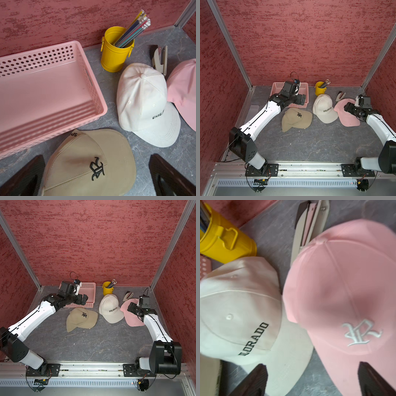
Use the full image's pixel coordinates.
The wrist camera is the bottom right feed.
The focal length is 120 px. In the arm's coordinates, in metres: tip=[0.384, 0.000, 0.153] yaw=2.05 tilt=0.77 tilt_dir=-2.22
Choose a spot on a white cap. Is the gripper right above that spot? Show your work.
White cap: at (235, 310)
Spot straight below the gripper: (342, 347)
Gap right in the picture ≈ -0.142 m
Gap up in the picture ≈ 0.055 m
Picture right, in the arm's axes = (cos(yaw), sin(yaw)) = (cos(2.05), sin(2.05)) = (-0.461, 0.887)
Picture up, in the arm's axes = (-sin(yaw), cos(yaw)) = (-0.887, -0.461)
Move = gap right × picture right + gap up × picture up = -0.142 × (-0.461, 0.887) + 0.055 × (-0.887, -0.461) = (0.017, -0.151) m
New position = tip + move = (0.384, 0.000) + (0.017, -0.151) = (0.401, -0.151) m
Distance to move = √(0.017² + (-0.151)²) = 0.152 m
Lined up (within 0.02 m)? 0.152 ≥ 0.02, so no
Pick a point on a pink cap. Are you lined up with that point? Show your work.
Pink cap: at (356, 298)
Spot straight below the gripper: (342, 347)
Gap right in the picture ≈ 0.034 m
Gap up in the picture ≈ 0.060 m
Picture right, in the arm's axes = (cos(yaw), sin(yaw)) = (cos(2.05), sin(2.05)) = (-0.461, 0.887)
Picture up, in the arm's axes = (-sin(yaw), cos(yaw)) = (-0.887, -0.461)
Move = gap right × picture right + gap up × picture up = 0.034 × (-0.461, 0.887) + 0.060 × (-0.887, -0.461) = (-0.069, 0.002) m
New position = tip + move = (0.384, 0.000) + (-0.069, 0.002) = (0.315, 0.002) m
Distance to move = √((-0.069)² + 0.002²) = 0.069 m
Lined up (within 0.02 m)? 0.069 ≥ 0.02, so no
